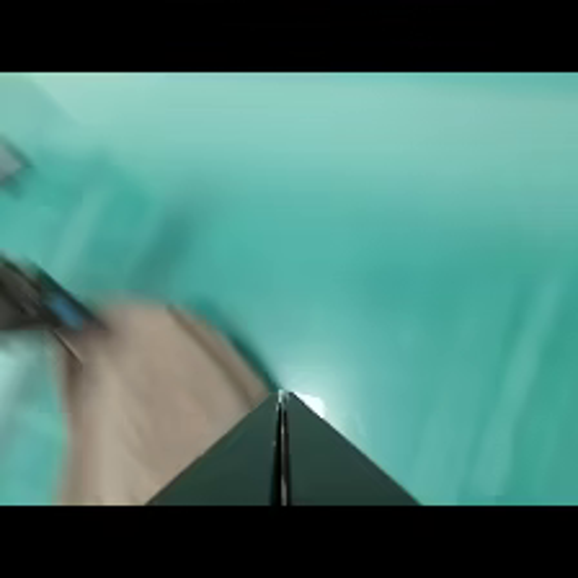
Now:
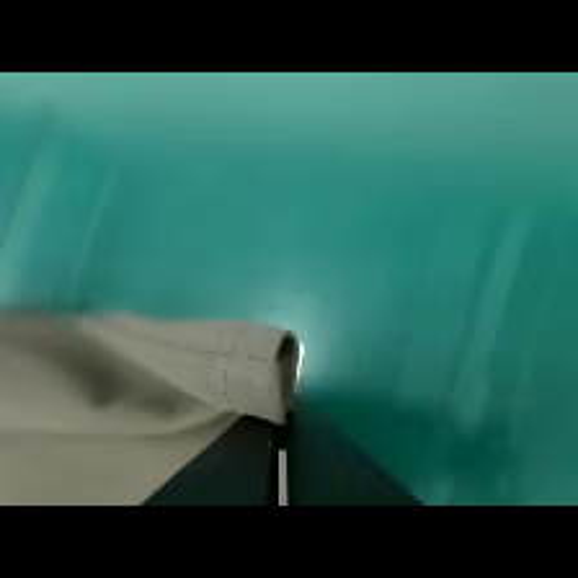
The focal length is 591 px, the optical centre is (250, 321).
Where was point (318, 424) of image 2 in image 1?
on the gripper
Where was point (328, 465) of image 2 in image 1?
on the gripper
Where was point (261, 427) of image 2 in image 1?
on the gripper
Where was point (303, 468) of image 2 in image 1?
on the gripper
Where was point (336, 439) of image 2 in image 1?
on the gripper
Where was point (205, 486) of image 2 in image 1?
on the gripper
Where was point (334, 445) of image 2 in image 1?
on the gripper
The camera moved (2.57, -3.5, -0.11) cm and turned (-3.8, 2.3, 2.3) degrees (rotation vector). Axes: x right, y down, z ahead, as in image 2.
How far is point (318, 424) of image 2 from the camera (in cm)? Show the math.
Same point in image 1: it moves with the camera, so can't triangulate
Depth by eye: about 14.5 cm
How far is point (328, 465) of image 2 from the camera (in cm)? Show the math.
Same point in image 1: it moves with the camera, so can't triangulate
Depth by eye: about 12.1 cm
